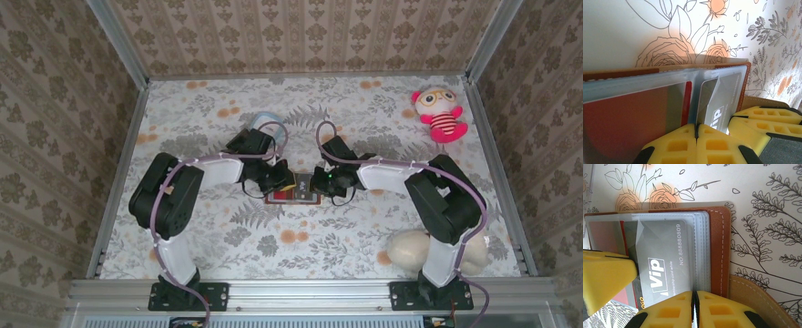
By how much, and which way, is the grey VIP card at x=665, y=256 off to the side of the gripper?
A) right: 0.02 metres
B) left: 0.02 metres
B) left: 0.02 metres
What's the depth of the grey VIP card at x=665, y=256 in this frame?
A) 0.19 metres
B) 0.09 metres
B) 0.09 metres
